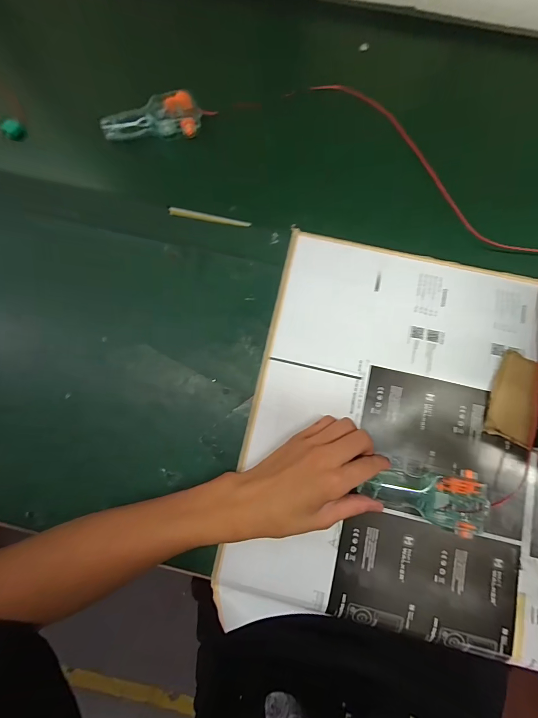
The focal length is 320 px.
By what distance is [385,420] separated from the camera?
1.148 ft

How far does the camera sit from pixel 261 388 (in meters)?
0.36

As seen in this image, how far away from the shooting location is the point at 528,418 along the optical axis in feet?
1.09

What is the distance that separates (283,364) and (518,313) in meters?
0.28

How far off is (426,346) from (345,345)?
0.09m

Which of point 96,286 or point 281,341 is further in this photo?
point 96,286

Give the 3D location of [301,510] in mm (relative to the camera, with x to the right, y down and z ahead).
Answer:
(29, 133, 285)

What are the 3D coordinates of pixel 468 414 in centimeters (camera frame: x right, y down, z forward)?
(21.9, 6.1, 34.9)

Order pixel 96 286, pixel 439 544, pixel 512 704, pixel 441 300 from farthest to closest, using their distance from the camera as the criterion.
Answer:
pixel 512 704
pixel 96 286
pixel 441 300
pixel 439 544

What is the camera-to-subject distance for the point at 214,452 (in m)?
0.35

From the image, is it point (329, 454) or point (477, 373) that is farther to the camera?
point (477, 373)

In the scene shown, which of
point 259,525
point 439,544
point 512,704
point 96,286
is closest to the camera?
point 259,525

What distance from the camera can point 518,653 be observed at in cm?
30.7

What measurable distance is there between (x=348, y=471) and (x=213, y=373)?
0.18m

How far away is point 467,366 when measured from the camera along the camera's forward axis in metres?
0.36

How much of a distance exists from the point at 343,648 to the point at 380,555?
6.18 inches

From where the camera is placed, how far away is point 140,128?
1.417ft

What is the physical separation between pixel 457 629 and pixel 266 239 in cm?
45.9

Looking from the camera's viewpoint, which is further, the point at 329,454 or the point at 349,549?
the point at 349,549

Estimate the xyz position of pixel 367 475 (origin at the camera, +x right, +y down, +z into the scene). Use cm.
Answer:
(9.1, 10.8, 29.6)

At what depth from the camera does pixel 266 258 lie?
389 mm

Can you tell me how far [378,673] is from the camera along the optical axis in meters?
0.38

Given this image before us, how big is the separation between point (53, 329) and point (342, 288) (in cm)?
37.7
